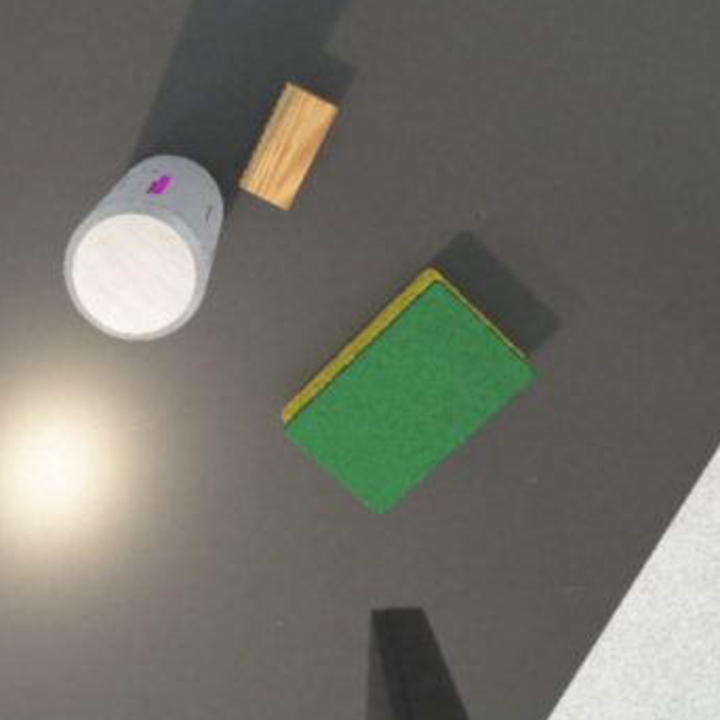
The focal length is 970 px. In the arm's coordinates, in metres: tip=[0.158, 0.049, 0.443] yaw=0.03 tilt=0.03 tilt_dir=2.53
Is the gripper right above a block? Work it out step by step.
Block: at (287, 146)
Where the gripper would land: (227, 190)
Offset right in the picture ≈ 0.030 m
Offset up in the picture ≈ 0.023 m
Picture right, in the arm's axes = (cos(yaw), sin(yaw)) = (cos(0.03), sin(0.03)) = (1.000, 0.030)
Picture up, in the arm's axes = (-sin(yaw), cos(yaw)) = (-0.030, 1.000)
Move = offset right * picture right + offset up * picture up = 0.030 * (1.000, 0.030) + 0.023 * (-0.030, 1.000) = (0.029, 0.024) m
Goal = tip + move = (0.158, 0.049) + (0.029, 0.024) = (0.187, 0.073) m
Length of the move = sqrt(0.029^2 + 0.024^2) = 0.038 m
Lined up (within 0.02 m)? 0.038 >= 0.02, so no
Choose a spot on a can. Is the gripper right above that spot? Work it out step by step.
Can: at (146, 249)
Where the gripper would land: (227, 190)
Offset right in the picture ≈ -0.024 m
Offset up in the picture ≈ 0.001 m
Picture right, in the arm's axes = (cos(yaw), sin(yaw)) = (cos(0.03), sin(0.03)) = (1.000, 0.030)
Picture up, in the arm's axes = (-sin(yaw), cos(yaw)) = (-0.030, 1.000)
Move = offset right * picture right + offset up * picture up = -0.024 * (1.000, 0.030) + 0.001 * (-0.030, 1.000) = (-0.024, 0.000) m
Goal = tip + move = (0.158, 0.049) + (-0.024, 0.000) = (0.134, 0.049) m
Length of the move = sqrt((-0.024)^2 + 0.000^2) = 0.024 m
Lined up (within 0.02 m)? 0.024 >= 0.02, so no
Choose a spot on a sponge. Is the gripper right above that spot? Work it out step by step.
Sponge: at (405, 392)
Where the gripper would land: (227, 190)
Offset right in the picture ≈ 0.087 m
Offset up in the picture ≈ -0.097 m
Picture right, in the arm's axes = (cos(yaw), sin(yaw)) = (cos(0.03), sin(0.03)) = (1.000, 0.030)
Picture up, in the arm's axes = (-sin(yaw), cos(yaw)) = (-0.030, 1.000)
Move = offset right * picture right + offset up * picture up = 0.087 * (1.000, 0.030) + (-0.097) * (-0.030, 1.000) = (0.090, -0.094) m
Goal = tip + move = (0.158, 0.049) + (0.090, -0.094) = (0.248, -0.045) m
Length of the move = sqrt(0.090^2 + (-0.094)^2) = 0.130 m
Lined up (within 0.02 m)? 0.130 >= 0.02, so no
